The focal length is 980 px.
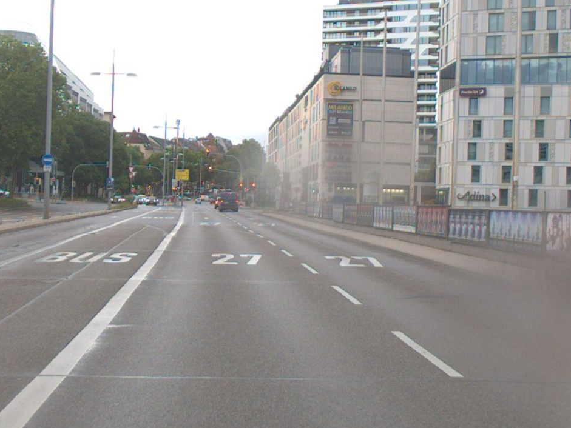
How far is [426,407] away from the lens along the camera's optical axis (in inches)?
288

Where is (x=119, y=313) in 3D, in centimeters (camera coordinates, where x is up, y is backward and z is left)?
(-126, -1288, 218)

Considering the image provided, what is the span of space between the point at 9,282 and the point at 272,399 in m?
10.7

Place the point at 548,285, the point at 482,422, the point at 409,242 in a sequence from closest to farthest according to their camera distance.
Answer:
the point at 482,422, the point at 548,285, the point at 409,242

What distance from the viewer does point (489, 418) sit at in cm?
700

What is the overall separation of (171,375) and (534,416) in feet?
10.1

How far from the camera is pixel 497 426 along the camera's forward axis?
6756 mm

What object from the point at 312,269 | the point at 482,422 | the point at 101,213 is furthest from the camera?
the point at 101,213

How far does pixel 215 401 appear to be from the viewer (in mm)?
7374

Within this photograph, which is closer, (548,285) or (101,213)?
(548,285)

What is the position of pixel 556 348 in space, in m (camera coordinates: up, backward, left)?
(-1.34, -10.40, -2.83)

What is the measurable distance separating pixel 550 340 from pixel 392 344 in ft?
6.15

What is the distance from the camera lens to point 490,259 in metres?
23.2

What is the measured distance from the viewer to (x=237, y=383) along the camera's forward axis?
26.7 ft

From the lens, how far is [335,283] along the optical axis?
17.7m

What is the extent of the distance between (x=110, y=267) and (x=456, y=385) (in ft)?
44.2

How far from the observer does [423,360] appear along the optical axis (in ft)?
30.8

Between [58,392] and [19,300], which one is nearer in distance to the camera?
[58,392]

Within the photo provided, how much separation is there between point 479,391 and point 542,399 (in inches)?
19.8

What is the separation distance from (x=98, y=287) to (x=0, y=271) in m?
3.66

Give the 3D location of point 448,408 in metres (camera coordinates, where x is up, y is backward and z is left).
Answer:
(-1.36, -7.26, -1.20)

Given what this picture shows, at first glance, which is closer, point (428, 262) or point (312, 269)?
point (312, 269)

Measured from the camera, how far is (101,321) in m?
11.9
